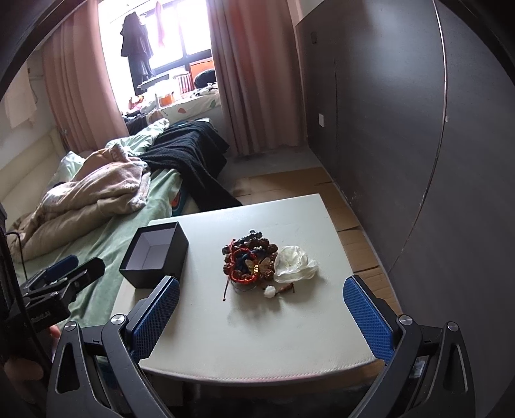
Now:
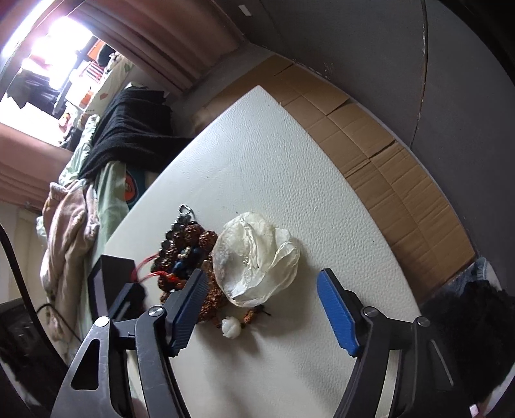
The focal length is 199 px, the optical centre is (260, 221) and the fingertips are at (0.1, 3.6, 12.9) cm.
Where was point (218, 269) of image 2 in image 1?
[276, 261]
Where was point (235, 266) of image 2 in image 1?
[284, 264]
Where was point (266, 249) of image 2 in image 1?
[304, 261]
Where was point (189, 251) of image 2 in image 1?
[260, 248]
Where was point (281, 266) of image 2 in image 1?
[308, 270]
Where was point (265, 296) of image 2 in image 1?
[297, 279]
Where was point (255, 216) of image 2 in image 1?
[301, 249]
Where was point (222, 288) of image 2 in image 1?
[275, 270]
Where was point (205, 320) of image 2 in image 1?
[255, 283]
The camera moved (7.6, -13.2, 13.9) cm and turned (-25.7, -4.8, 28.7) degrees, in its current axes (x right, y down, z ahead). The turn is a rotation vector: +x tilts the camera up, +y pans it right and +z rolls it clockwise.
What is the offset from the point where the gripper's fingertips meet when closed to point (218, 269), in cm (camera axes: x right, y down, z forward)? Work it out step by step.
Match in image 1: (276, 261)
Lens distortion: small
With the camera's turn undone = (276, 261) rotated by (25.7, 4.8, -28.7) degrees = (288, 156)
Disparity in y = 156 - 269 = -113 px
Pixels from centre = 156 - 221 = -65 px
Depth = (focal length × move down - pixels from centre × move ahead) / disparity = (199 × (-13.2) - (-65) × 13.9) / (-113) = (-2626.8 - (-903.5)) / (-113) = -1723.3 / (-113) = 15.3 cm
Right of the camera ≈ -3.4 cm
Down from the camera ≈ 3.9 cm
Offset = (right, down, depth) - fingertips = (-3.4, 3.9, 15.3) - (0.1, 3.6, 12.9) = (-3.5, 0.3, 2.4) cm
Between the fingers? no
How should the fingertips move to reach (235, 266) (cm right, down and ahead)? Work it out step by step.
Match in image 1: (284, 264)
Lens distortion: small
With the camera's turn undone = (284, 264) rotated by (25.7, 4.8, -28.7) degrees = (297, 155)
Disparity in y = 155 - 266 = -111 px
Pixels from centre = 155 - 221 = -66 px
Depth = (focal length × move down - pixels from centre × move ahead) / disparity = (199 × (-13.2) - (-66) × 13.9) / (-111) = (-2626.8 - (-917.4)) / (-111) = -1709.4 / (-111) = 15.4 cm
Right of the camera = (x - centre x) × depth / focal length = (235 - 260) × 15.4 / 199 = -1.9 cm
Down from the camera = (y - centre y) × depth / focal length = (266 - 221) × 15.4 / 199 = 3.5 cm
Offset = (right, down, depth) - fingertips = (-1.9, 3.5, 15.4) - (0.1, 3.6, 12.9) = (-2.0, -0.1, 2.5) cm
Between the fingers? no
